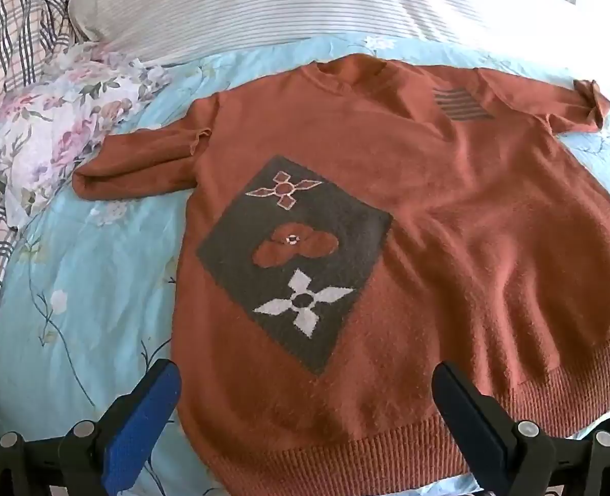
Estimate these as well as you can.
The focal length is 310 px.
(1) From the camera, how far is the rust-orange sweater seen at [415, 236], in centimetres? Tell me briefly.
Solution: Looks like 26.4 centimeters.
(2) which is nearer, the pale blue floral bedspread seen at [99, 277] or the point at [376, 148]
Tell me briefly.
Solution: Should be the pale blue floral bedspread seen at [99, 277].
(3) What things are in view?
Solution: A rust-orange sweater, a pale blue floral cover, a pink floral cloth, checked and striped fabrics, and two gripper fingers are in view.
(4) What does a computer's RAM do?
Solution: Holds data in active use
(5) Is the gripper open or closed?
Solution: The gripper is open.
(6) the point at [265, 332] further from lens than the point at [162, 293]
Solution: no
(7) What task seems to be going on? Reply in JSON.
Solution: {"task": "handling or folding a garment laid on a bed"}
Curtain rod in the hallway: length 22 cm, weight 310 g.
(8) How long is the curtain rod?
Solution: 22 cm
